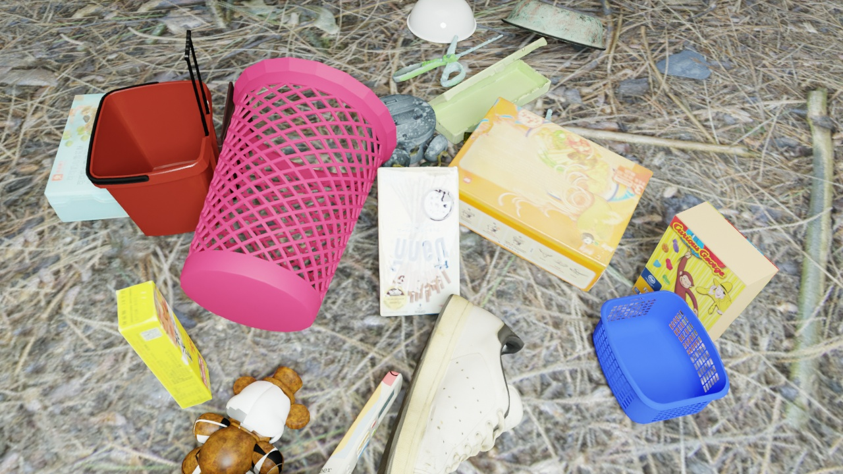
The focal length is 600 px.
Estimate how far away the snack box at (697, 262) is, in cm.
59.1
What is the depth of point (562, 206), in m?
0.64
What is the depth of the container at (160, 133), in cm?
63.2
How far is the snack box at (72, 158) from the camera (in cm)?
71.6
